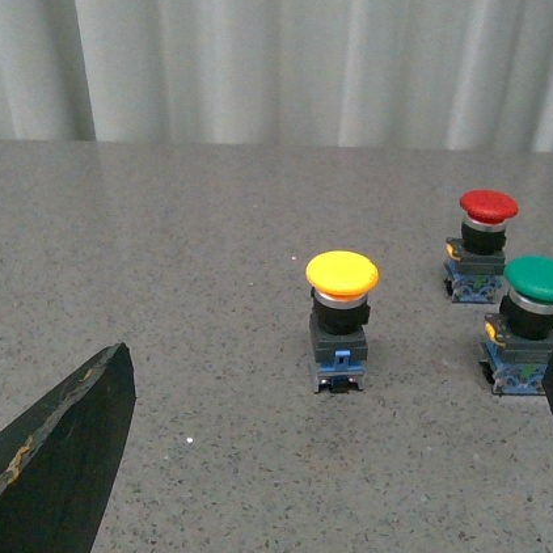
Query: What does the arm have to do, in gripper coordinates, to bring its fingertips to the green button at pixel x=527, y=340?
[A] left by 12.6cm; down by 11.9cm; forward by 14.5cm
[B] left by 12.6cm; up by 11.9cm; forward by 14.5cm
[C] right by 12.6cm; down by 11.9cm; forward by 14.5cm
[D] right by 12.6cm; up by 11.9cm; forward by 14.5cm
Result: [C]
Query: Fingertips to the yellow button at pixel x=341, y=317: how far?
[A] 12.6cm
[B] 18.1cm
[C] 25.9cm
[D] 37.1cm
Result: [B]
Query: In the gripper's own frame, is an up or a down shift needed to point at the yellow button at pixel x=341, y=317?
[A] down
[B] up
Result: [A]
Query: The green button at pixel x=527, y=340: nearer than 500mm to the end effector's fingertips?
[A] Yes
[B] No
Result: [A]
